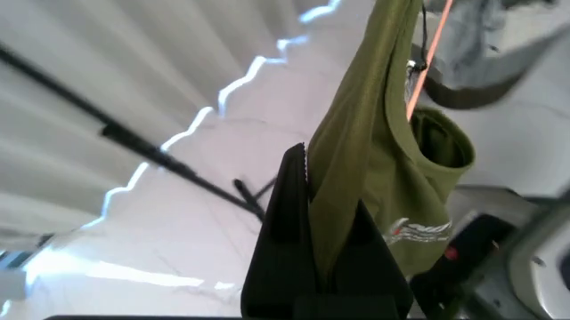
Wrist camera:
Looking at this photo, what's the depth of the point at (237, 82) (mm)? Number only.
1510

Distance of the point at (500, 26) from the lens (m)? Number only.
0.680

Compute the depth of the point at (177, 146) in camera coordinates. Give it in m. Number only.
1.493

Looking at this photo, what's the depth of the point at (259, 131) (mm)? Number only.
1367

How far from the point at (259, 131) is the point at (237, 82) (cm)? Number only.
33.1

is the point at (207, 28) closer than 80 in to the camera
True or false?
true

